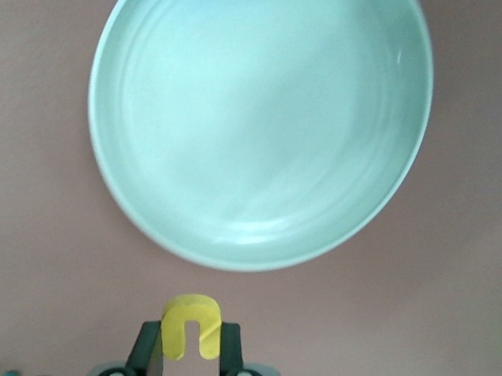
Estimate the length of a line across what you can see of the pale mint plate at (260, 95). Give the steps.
True size ~ 19.5 cm
Edges: (89, 107), (428, 107)
Size in pixels = 428 - 89 = 339 px
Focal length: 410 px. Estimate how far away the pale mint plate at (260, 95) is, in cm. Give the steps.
Distance = focal length * true size / size in pixels = 410 * 19.5 / 339 = 23.6 cm
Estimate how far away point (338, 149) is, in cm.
26.6
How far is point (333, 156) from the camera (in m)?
0.268
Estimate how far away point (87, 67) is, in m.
0.228
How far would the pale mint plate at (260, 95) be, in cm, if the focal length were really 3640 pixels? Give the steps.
Distance = focal length * true size / size in pixels = 3640 * 19.5 / 339 = 209.4 cm
